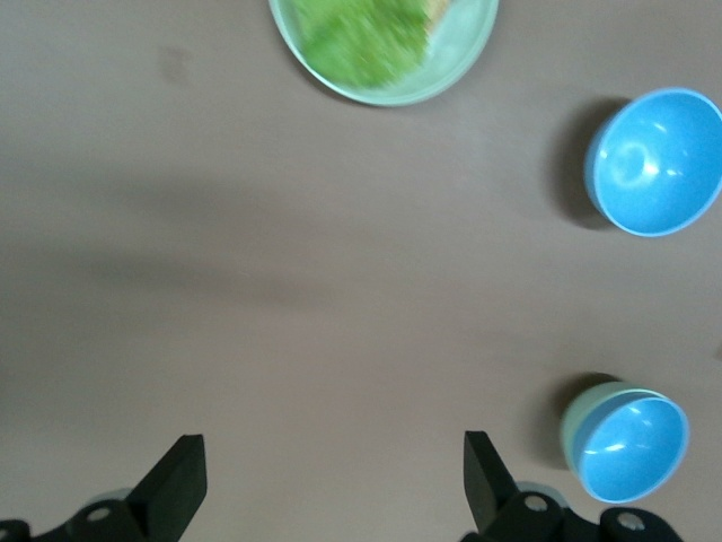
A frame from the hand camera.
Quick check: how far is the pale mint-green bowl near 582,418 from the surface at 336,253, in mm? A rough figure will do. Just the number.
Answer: 325
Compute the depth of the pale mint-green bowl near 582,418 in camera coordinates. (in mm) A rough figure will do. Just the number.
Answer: 479
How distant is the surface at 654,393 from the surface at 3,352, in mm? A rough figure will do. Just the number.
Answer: 692
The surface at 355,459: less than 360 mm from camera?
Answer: Nope
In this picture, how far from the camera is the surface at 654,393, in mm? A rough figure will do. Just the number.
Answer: 468
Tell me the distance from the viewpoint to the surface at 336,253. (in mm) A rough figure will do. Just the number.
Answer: 457
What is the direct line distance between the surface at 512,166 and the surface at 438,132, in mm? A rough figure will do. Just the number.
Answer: 86
